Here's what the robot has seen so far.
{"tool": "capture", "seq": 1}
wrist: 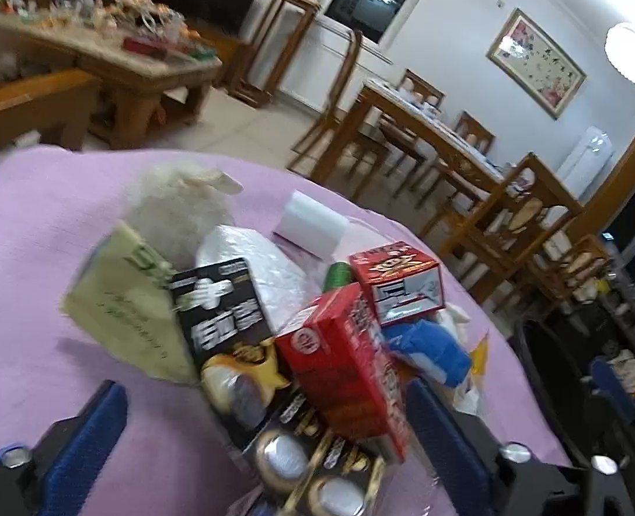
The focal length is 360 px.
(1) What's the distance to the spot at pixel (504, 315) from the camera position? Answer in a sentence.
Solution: The spot at pixel (504, 315) lies at roughly 275 cm from the camera.
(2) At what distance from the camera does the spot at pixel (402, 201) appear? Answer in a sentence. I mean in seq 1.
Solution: The z-distance from the camera to the spot at pixel (402, 201) is 318 cm.
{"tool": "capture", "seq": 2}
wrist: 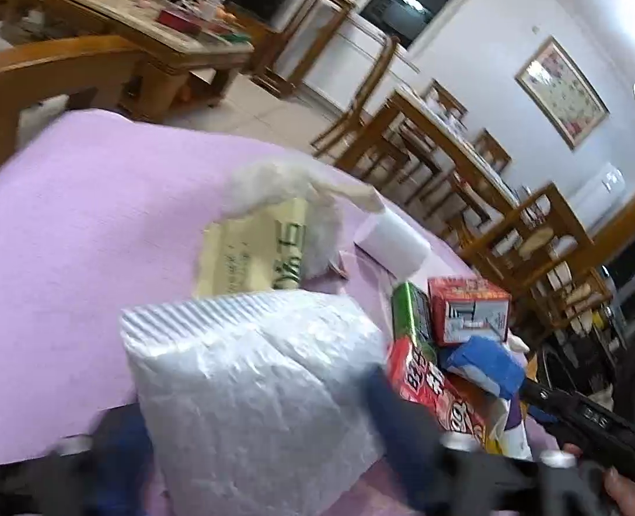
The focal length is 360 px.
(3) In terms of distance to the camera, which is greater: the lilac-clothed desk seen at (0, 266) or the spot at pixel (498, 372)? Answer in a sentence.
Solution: Of the two, the lilac-clothed desk seen at (0, 266) and the spot at pixel (498, 372), the farther is the spot at pixel (498, 372).
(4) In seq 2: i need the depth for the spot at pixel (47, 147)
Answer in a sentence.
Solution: The z-distance from the camera to the spot at pixel (47, 147) is 21 cm.
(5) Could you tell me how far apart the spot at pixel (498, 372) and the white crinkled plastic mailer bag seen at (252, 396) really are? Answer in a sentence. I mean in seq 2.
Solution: The Euclidean distance from the spot at pixel (498, 372) to the white crinkled plastic mailer bag seen at (252, 396) measures 21 cm.
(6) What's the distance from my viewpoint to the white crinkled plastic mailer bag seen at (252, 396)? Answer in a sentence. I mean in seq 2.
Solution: In camera coordinates, the white crinkled plastic mailer bag seen at (252, 396) has a depth of 9 cm.
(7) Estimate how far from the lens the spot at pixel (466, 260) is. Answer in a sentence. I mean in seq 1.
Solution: The spot at pixel (466, 260) lies at roughly 289 cm from the camera.
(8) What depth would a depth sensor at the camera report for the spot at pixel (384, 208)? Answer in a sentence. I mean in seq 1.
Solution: The estimated depth of the spot at pixel (384, 208) from the camera is 280 cm.
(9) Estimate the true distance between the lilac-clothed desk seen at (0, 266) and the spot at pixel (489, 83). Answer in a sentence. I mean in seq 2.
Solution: The straight-line distance between the lilac-clothed desk seen at (0, 266) and the spot at pixel (489, 83) is 397 cm.
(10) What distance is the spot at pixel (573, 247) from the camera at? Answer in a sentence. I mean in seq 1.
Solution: From where the picture was taken, the spot at pixel (573, 247) is about 269 cm away.
